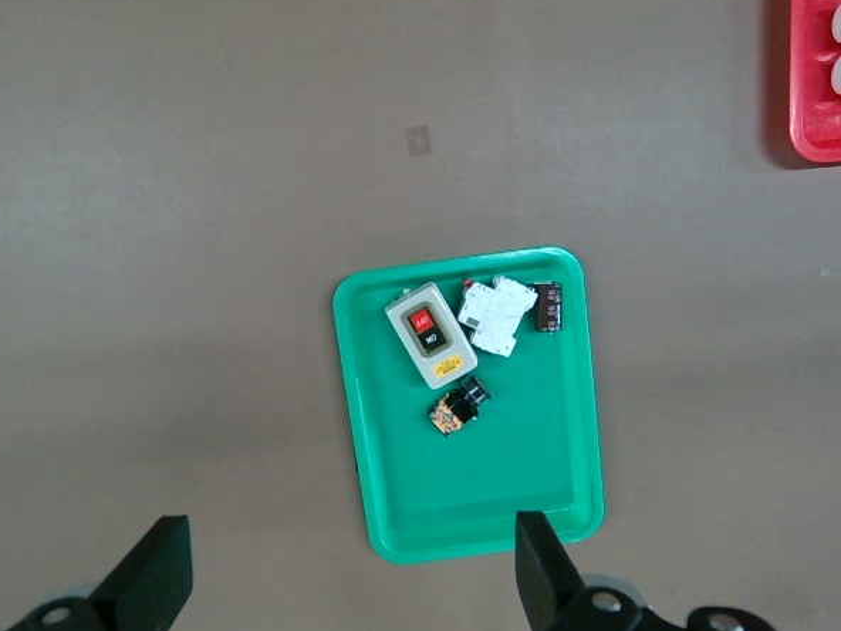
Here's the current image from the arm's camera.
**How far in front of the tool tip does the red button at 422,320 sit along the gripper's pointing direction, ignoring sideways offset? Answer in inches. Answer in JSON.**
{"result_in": 15.4}

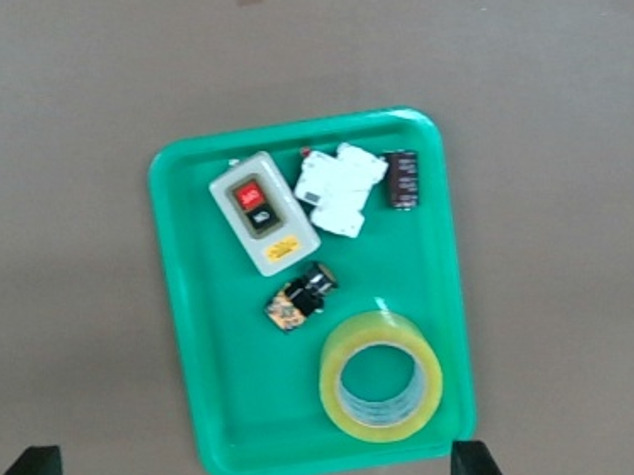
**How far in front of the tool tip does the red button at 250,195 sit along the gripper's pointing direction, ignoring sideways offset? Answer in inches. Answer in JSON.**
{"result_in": 15.9}

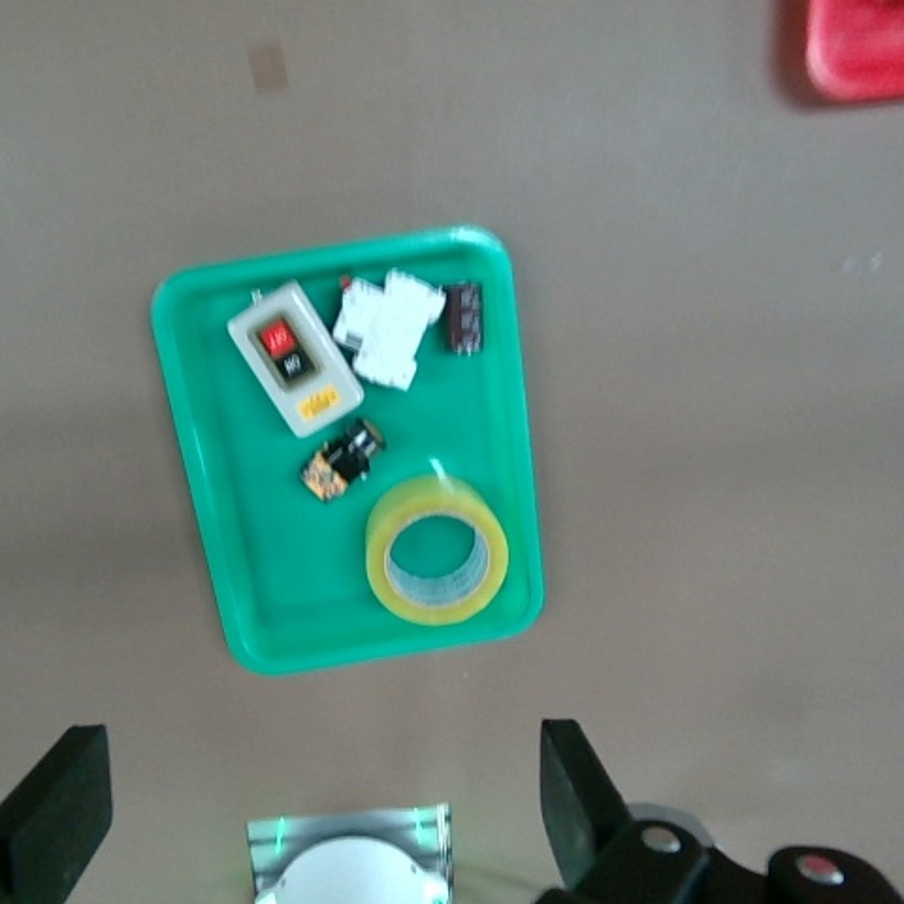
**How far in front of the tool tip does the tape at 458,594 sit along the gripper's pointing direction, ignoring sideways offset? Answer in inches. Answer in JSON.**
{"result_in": 16.2}

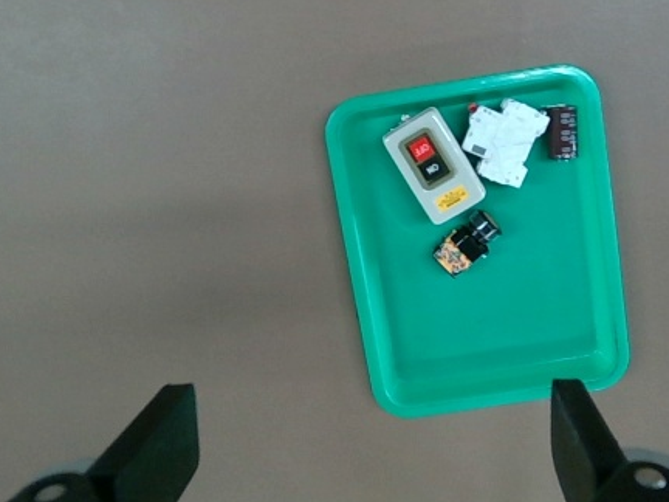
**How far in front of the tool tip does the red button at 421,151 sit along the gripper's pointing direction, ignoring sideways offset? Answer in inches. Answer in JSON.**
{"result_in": 15.3}

